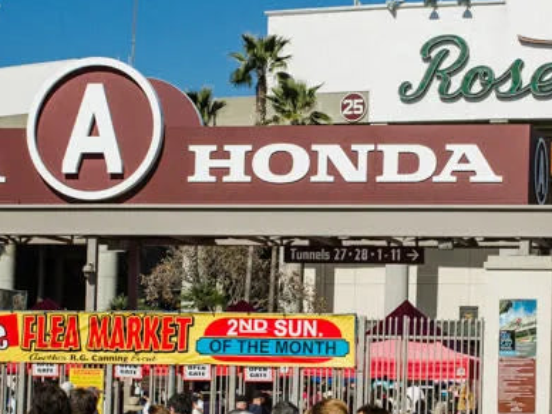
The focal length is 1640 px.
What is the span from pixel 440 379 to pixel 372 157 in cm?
374

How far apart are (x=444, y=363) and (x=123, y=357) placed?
506 centimetres

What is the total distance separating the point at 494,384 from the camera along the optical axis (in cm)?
2404

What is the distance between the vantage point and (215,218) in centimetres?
2611

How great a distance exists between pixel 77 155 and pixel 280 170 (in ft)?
11.0

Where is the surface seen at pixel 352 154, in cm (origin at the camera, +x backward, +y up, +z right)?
(-2579, 83, 120)

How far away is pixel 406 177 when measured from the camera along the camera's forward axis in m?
25.6

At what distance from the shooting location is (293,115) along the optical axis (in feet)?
158

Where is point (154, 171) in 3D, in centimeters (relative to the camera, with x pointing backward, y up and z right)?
(-2669, 57, -195)

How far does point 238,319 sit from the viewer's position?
24967 millimetres

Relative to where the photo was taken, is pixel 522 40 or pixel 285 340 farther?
pixel 522 40

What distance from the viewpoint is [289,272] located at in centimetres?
5174

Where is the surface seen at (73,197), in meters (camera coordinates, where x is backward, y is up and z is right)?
(-26.90, 0.16, -3.27)

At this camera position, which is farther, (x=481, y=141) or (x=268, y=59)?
(x=268, y=59)

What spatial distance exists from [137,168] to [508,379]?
276 inches

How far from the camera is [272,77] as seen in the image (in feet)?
166

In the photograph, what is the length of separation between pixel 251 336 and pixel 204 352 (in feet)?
2.61

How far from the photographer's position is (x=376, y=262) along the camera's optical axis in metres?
26.3

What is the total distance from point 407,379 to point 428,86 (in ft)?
83.9

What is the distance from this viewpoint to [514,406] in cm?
2386

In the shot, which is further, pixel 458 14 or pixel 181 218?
pixel 458 14
